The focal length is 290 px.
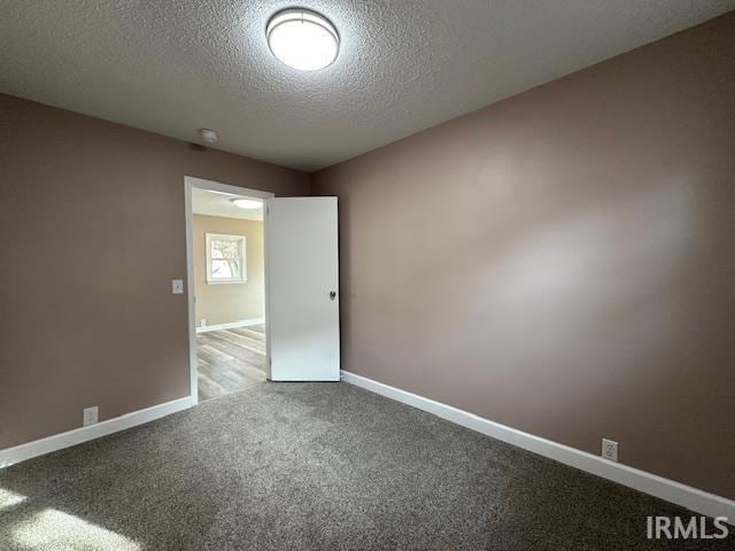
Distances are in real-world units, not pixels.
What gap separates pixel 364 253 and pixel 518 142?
1.69 m

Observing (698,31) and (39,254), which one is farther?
(39,254)

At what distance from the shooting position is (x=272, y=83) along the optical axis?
183cm

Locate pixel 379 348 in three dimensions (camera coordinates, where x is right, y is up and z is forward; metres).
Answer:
(0.13, -0.76, 3.01)

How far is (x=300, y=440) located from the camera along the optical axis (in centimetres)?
217

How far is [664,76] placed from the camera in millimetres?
1521

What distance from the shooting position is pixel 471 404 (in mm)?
2328

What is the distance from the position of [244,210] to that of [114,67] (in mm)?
4060

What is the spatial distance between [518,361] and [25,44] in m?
3.43

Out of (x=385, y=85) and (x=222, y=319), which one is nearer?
(x=385, y=85)

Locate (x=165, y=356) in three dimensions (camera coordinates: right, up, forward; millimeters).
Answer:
(-1822, -732, 2598)

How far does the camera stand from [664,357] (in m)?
1.56

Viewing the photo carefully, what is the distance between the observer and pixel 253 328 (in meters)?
6.34

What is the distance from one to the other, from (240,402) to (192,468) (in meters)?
0.95

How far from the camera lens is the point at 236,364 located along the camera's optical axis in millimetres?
3934

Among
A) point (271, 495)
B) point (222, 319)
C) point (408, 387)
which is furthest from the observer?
point (222, 319)

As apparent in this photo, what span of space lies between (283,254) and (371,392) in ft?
5.94

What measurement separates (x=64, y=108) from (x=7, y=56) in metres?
0.57

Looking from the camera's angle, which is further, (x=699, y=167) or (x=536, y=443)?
(x=536, y=443)

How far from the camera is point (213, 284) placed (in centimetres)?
609

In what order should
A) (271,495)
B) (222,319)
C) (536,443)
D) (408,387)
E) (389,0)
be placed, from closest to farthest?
(389,0) < (271,495) < (536,443) < (408,387) < (222,319)

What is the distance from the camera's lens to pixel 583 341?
5.89ft

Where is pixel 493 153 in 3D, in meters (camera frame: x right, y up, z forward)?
(0.94, 0.91, 2.14)
